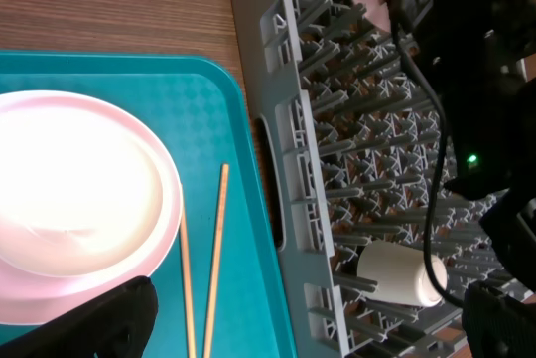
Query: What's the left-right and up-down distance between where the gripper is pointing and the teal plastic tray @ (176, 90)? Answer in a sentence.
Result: For the TCP to aim directly at the teal plastic tray, the required in-plane correction is 14.2 cm left and 0.7 cm up.
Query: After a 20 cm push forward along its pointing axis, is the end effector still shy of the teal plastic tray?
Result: Yes.
